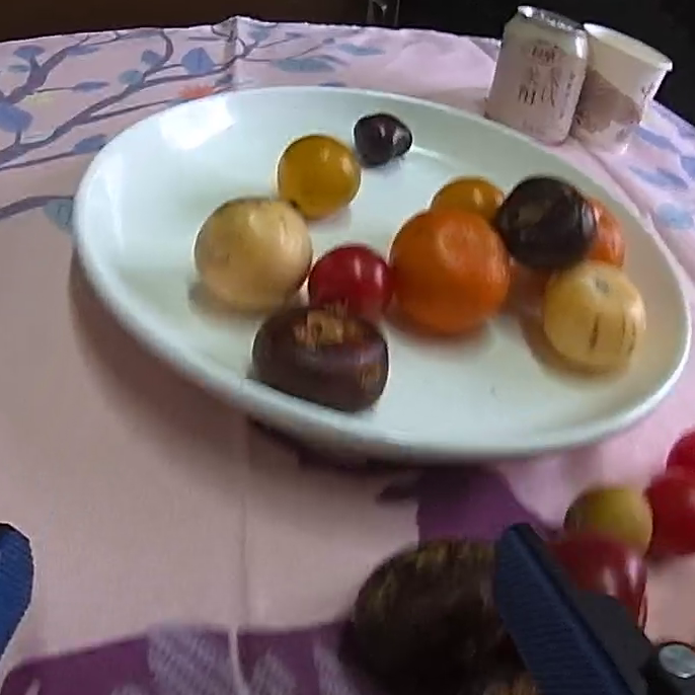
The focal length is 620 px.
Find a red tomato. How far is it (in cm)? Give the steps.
Pixel: (351, 277)
Opposite edges: (312, 269), (392, 289)
Size in pixels = √((392 - 312)² + (289 - 269)²) = 82 px
Actual size ≈ 2.8 cm
Distance from the camera = focal length × actual size / size in pixels = 620 × 2.8 / 82 = 21.2 cm
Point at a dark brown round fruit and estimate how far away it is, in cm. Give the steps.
Pixel: (317, 354)
Opposite edges: (257, 335), (387, 373)
Size in pixels = √((387 - 257)² + (373 - 335)²) = 135 px
Actual size ≈ 4.0 cm
Distance from the camera = focal length × actual size / size in pixels = 620 × 4.0 / 135 = 18.4 cm
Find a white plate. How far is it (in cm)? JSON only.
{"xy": [474, 399], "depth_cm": 20.3}
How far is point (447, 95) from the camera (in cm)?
43.5
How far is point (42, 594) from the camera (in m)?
0.152
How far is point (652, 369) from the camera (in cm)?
19.4
